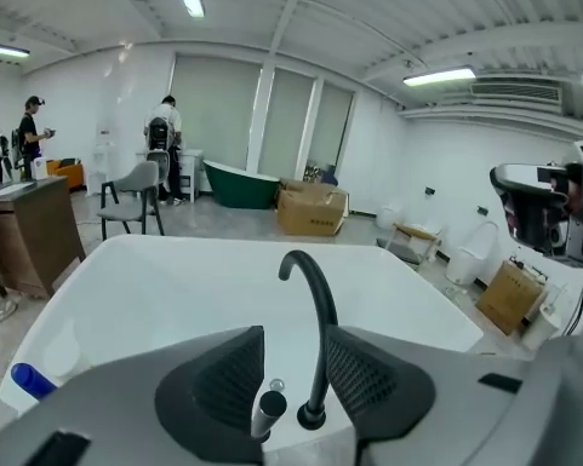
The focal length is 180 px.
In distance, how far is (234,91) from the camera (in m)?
2.82

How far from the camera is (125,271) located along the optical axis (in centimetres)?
62.5

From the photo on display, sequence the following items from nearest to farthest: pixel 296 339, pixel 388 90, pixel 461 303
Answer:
pixel 296 339 → pixel 461 303 → pixel 388 90

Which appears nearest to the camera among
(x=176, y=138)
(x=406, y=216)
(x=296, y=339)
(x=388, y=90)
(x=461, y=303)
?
(x=296, y=339)

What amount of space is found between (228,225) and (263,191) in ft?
3.14

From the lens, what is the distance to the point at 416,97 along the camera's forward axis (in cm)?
288.9

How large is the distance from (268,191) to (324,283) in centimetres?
298.0

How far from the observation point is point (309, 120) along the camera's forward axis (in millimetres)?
3244

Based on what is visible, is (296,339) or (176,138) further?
(176,138)

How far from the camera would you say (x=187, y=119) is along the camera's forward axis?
9.240 ft

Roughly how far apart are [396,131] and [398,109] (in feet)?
1.70

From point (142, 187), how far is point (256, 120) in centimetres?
252.2

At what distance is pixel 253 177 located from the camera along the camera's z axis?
2810 mm

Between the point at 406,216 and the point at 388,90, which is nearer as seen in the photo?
the point at 388,90

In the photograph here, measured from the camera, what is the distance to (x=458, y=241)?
2582mm

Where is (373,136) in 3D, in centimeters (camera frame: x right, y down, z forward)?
(180.9, -215.9, 359.9)

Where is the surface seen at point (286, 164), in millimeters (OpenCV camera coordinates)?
(-100, -1404, 3600)

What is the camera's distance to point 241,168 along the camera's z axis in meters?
3.44

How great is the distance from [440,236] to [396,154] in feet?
7.47

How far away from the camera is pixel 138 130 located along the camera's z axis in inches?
100.57

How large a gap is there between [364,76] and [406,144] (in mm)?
1883

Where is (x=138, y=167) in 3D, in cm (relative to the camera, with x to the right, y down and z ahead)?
(-135.6, -58.8, 132.2)

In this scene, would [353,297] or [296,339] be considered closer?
[296,339]
